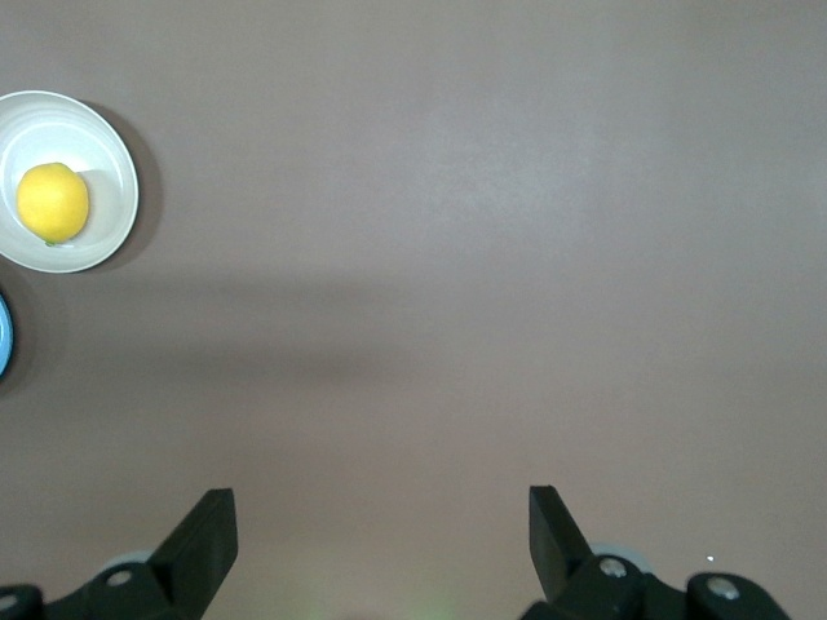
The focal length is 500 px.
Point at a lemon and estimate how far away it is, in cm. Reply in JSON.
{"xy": [53, 203], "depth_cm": 51.6}
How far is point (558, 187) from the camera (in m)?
0.585
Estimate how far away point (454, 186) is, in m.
0.583
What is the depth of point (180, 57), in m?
0.553
